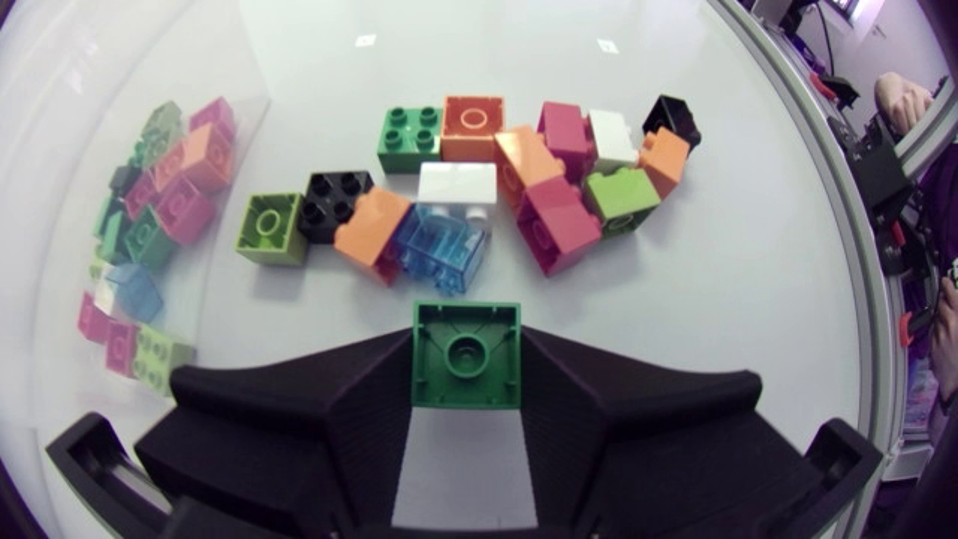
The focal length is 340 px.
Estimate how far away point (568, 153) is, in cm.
14.5
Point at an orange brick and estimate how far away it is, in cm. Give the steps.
Position in the image: (364, 237)
Edges: (359, 264), (400, 196)
Span in the image = sqrt((400 - 359)^2 + (264 - 196)^2) = 79 px
Actual span ≈ 3.2 cm
Distance from the camera = focal length * actual span / span in the image = 340 * 3.2 / 79 = 13.8 cm
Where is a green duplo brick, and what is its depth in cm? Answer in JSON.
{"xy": [467, 369], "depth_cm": 9.9}
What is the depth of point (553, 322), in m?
0.14
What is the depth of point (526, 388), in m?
0.09
